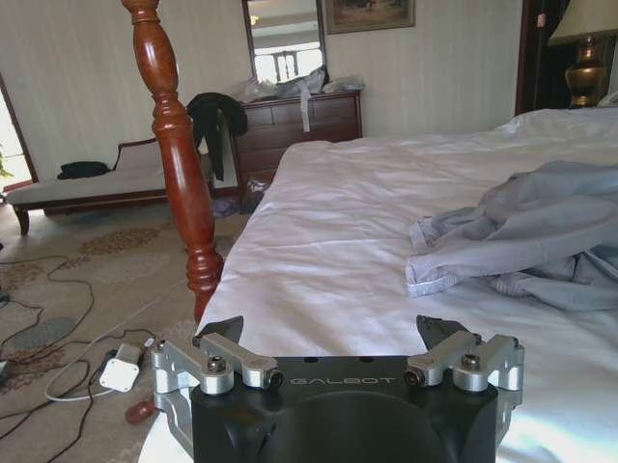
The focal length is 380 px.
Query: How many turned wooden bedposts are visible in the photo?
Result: One turned wooden bedpost is visible.
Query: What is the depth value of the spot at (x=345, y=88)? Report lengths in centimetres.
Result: 323 centimetres
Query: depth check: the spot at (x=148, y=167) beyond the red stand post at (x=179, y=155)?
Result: yes
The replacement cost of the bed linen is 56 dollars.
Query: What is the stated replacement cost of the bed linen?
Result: The stated replacement cost of the bed linen is 56 dollars.
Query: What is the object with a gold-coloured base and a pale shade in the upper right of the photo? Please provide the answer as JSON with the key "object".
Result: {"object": "lamp"}
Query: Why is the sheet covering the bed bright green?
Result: The sheet covering the bed is not green; it is white.
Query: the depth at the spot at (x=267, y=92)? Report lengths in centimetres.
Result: 330 centimetres
